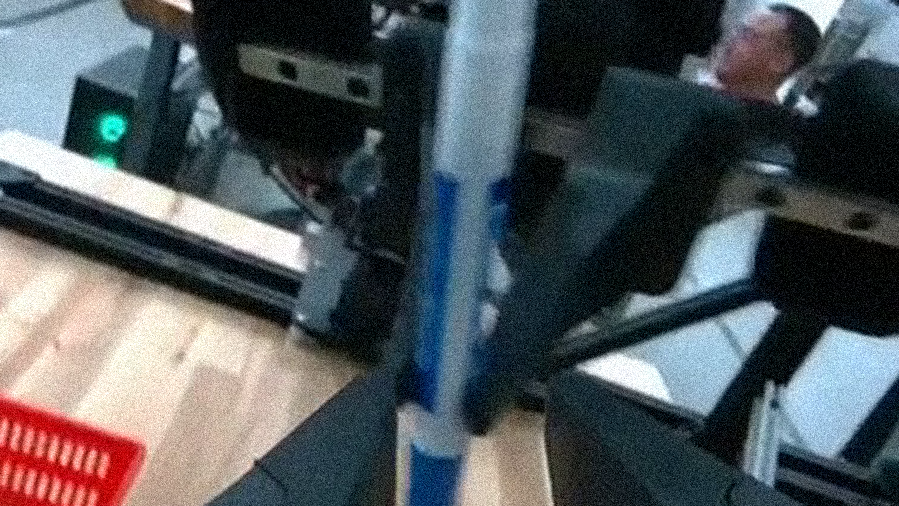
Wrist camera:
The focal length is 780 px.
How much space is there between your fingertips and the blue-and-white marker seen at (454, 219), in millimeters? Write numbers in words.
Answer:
Twenty-nine millimetres.
